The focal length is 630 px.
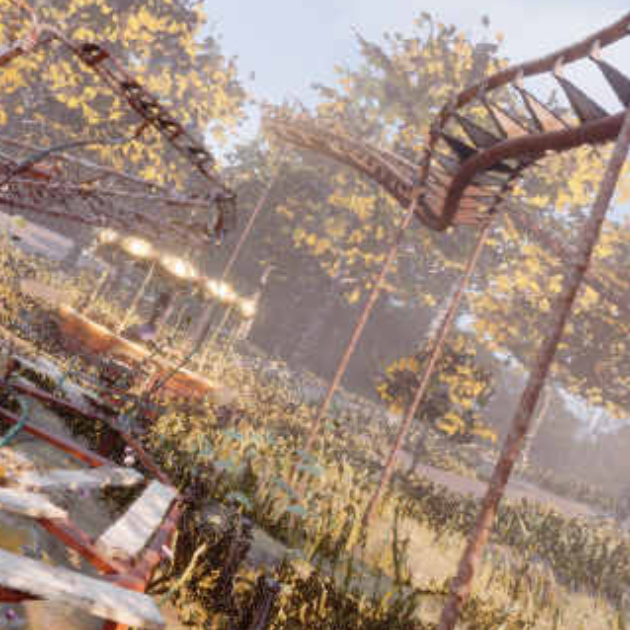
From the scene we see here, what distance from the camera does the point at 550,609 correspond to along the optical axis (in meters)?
20.5

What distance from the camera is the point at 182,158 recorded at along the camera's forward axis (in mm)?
74659

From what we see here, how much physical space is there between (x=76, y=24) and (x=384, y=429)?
4071cm

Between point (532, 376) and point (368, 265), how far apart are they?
203 feet

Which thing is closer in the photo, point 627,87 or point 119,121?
point 627,87

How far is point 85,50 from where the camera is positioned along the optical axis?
14.0 ft

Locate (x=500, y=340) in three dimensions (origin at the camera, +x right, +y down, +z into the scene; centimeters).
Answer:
(1542, 145, 5961)

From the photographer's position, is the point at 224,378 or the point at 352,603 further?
the point at 224,378

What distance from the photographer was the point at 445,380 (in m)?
35.5

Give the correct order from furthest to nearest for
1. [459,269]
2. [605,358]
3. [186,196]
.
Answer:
[459,269], [605,358], [186,196]

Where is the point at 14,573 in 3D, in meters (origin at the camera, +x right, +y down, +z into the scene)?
(-1.87, 1.56, 3.99)

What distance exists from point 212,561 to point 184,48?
71736mm

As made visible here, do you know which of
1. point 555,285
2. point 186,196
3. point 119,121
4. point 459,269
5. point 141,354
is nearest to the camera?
point 186,196

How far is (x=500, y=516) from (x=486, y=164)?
1901cm

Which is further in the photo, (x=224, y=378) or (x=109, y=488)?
(x=224, y=378)

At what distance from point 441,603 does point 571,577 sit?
407 inches

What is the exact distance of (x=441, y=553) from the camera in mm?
21670

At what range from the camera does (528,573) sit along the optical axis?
2327 centimetres

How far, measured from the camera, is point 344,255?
71003 mm

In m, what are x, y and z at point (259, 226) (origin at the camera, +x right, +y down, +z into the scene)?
(-6.30, -10.09, 68.72)

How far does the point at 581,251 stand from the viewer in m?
8.39

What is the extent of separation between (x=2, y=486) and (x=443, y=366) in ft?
100

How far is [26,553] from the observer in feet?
24.2
